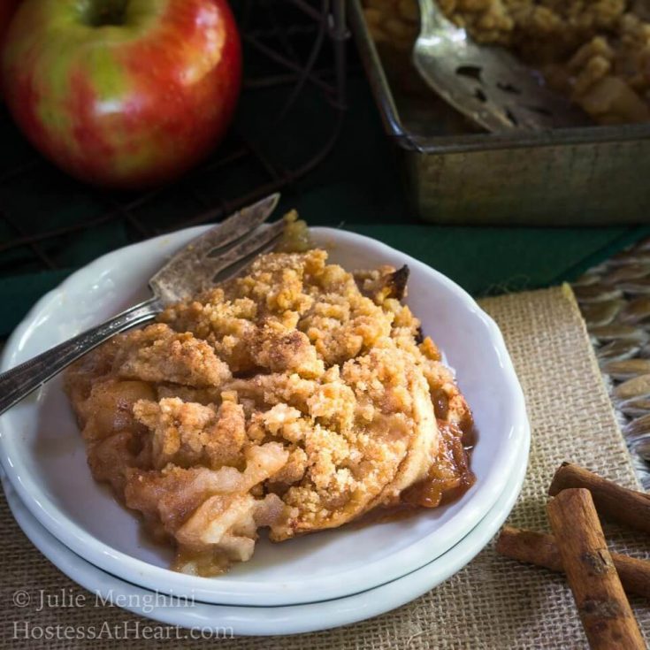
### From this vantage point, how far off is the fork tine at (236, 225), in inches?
15.9

